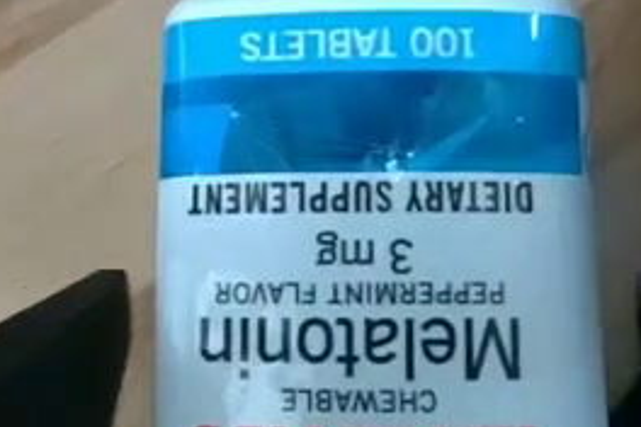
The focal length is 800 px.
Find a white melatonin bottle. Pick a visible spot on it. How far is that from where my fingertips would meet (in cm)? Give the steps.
Where the fingertips would meet: pixel (408, 316), depth ≈ 10.9 cm
White melatonin bottle: pixel (384, 234), depth ≈ 8.6 cm
Forward = object depth − fingertip depth = 8.6 − 10.9 = -2.3 cm
Right of the fingertips ≈ -0.5 cm
Down from the fingertips ≈ -1.3 cm
Total distance = √(forward² + right² + down²) = √((-2.3)² + (-0.5)² + (-1.3)²) = 2.7 cm
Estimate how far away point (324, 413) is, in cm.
8.4
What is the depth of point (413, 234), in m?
0.086
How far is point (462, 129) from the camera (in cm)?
8.7
